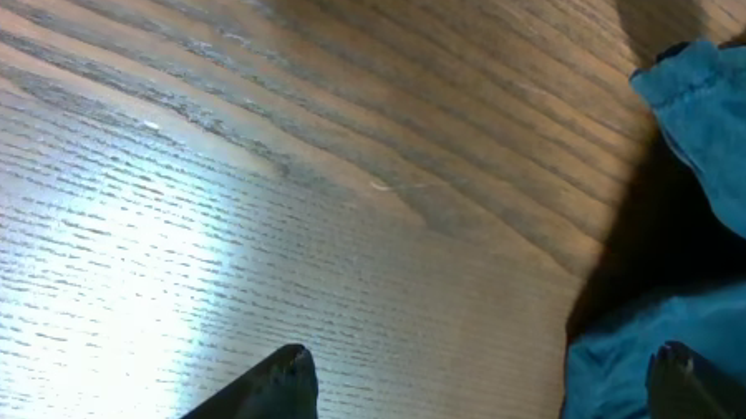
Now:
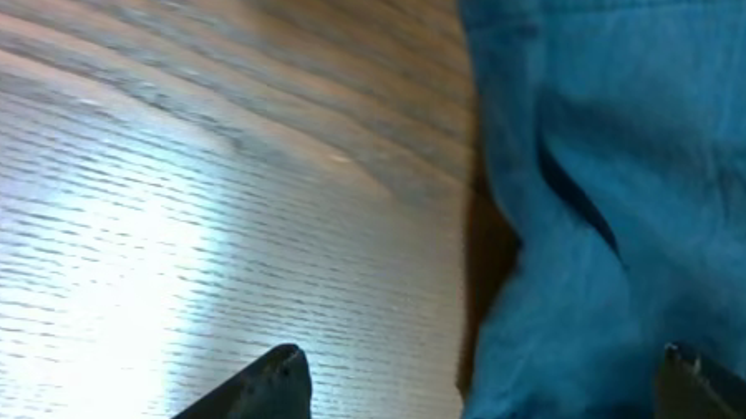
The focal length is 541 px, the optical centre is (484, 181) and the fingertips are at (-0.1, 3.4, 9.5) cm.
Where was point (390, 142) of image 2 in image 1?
[427, 173]
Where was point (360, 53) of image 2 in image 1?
[404, 87]
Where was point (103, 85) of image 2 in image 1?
[164, 109]
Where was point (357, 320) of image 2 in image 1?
[383, 343]
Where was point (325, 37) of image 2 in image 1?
[374, 71]
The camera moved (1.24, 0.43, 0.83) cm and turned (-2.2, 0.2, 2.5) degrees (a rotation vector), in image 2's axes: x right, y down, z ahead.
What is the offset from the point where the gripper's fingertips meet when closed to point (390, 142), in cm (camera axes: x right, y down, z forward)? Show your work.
Same point in image 1: (427, 173)
Lens distortion: small
Without the rotation = (427, 173) rotated by (2.2, -0.2, -2.5) degrees = (424, 155)
Shift in x = 424 - 390 = 34 px
Pixels from centre = 424 - 484 = -60 px
Depth = (focal length × move right - pixels from centre × move ahead) / shift = (541 × 1.24 - (-60) × 0.83) / 34 = (670.84 - (-49.8)) / 34 = 720.64 / 34 = 21.2 cm
Right of the camera = (x - centre x) × depth / focal length = (390 - 484) × 21.2 / 541 = -3.7 cm
Down from the camera = (y - centre y) × depth / focal length = (142 - 181) × 21.2 / 541 = -1.5 cm
Offset = (right, down, depth) - fingertips = (-3.7, -1.5, 21.2) - (-0.1, 3.4, 9.5) = (-3.6, -4.9, 11.7) cm
If I closed now, would that point be between the fingertips? no
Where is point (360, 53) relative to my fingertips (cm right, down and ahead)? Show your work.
Same point in image 1: (404, 87)
Lens distortion: small
Without the rotation = (404, 87) rotated by (2.2, -0.2, -2.5) degrees = (397, 69)
Shift in x = 397 - 360 = 37 px
Pixels from centre = 397 - 484 = -87 px
Depth = (focal length × move right - pixels from centre × move ahead) / shift = (541 × 1.24 - (-87) × 0.83) / 37 = (670.84 - (-72.21)) / 37 = 743.05 / 37 = 20.1 cm
Right of the camera = (x - centre x) × depth / focal length = (360 - 484) × 20.1 / 541 = -4.6 cm
Down from the camera = (y - centre y) × depth / focal length = (53 - 181) × 20.1 / 541 = -4.8 cm
Offset = (right, down, depth) - fingertips = (-4.6, -4.8, 20.1) - (-0.1, 3.4, 9.5) = (-4.5, -8.2, 10.6) cm
If I closed now, would that point be between the fingertips? no
